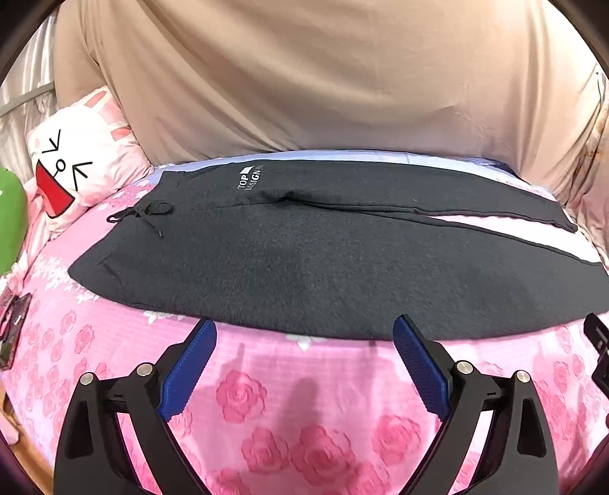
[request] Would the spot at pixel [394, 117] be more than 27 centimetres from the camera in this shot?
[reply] yep
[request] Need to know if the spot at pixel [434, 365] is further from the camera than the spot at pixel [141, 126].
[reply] nope
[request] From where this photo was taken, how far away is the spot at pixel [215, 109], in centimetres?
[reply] 40.5 centimetres
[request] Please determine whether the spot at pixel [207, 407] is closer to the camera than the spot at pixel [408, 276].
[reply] yep
